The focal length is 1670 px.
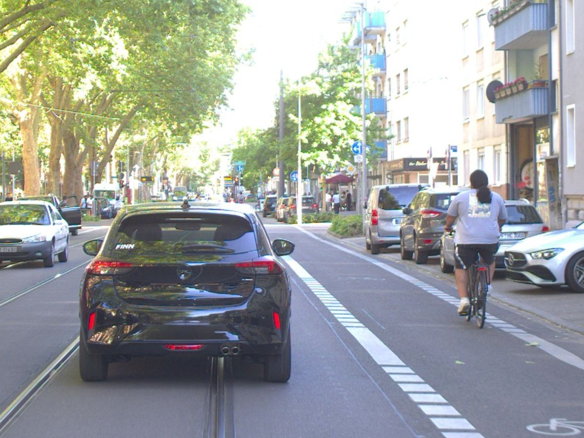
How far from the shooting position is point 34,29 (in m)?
70.5

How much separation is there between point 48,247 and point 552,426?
2424 cm

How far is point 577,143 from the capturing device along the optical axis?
5099cm

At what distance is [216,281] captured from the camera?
12485 millimetres

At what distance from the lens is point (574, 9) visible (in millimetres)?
50957

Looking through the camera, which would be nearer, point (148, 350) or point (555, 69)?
point (148, 350)

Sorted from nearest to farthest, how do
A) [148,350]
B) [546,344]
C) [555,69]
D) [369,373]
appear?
1. [148,350]
2. [369,373]
3. [546,344]
4. [555,69]

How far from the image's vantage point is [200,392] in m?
12.7

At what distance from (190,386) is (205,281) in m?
0.98

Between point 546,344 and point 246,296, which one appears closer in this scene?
point 246,296

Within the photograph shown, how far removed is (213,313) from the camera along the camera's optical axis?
12.5m

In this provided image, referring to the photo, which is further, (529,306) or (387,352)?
(529,306)

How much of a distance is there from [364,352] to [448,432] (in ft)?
17.4

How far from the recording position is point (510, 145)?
2565 inches

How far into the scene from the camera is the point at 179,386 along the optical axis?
13.0 m

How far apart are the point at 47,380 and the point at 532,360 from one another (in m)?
5.29

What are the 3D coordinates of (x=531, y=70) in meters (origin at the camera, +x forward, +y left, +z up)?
(61.32, -8.74, 5.40)

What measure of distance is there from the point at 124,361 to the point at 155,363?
0.80 feet

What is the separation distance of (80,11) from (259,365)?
190 feet

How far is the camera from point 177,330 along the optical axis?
12.5m

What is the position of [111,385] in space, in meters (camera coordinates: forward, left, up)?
(13.02, 1.41, -1.30)

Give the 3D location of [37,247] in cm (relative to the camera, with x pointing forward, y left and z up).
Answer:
(3435, 526, -59)

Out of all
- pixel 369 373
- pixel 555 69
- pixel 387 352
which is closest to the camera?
pixel 369 373
